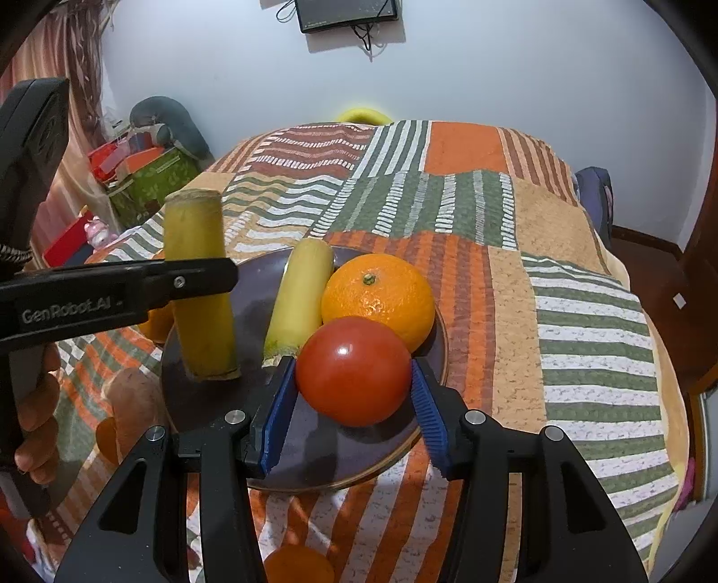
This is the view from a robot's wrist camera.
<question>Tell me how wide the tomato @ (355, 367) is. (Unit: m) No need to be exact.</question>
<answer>roughly 0.05 metres</answer>
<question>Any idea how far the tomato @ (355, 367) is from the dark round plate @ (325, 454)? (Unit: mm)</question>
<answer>roughly 63 millimetres</answer>
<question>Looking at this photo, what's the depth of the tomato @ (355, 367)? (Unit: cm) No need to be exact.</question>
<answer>roughly 10 centimetres</answer>
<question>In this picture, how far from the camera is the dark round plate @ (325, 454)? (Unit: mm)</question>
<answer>roughly 125 millimetres</answer>
